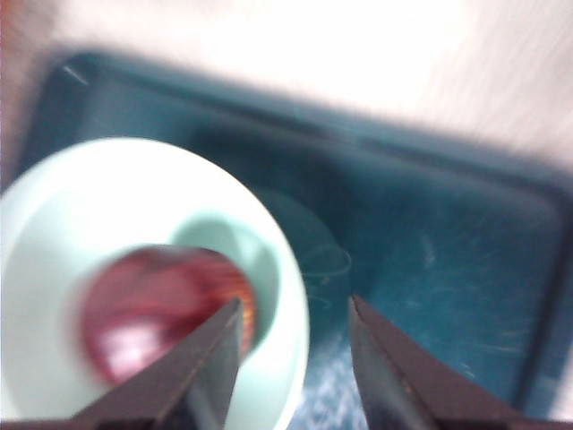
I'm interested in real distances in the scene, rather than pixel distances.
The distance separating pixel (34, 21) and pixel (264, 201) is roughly 16.2 centimetres.
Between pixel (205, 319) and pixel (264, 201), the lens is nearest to pixel (205, 319).
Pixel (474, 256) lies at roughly 16.1 centimetres from the camera.
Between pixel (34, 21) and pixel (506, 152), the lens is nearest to pixel (506, 152).
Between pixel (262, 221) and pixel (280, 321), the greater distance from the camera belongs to pixel (280, 321).
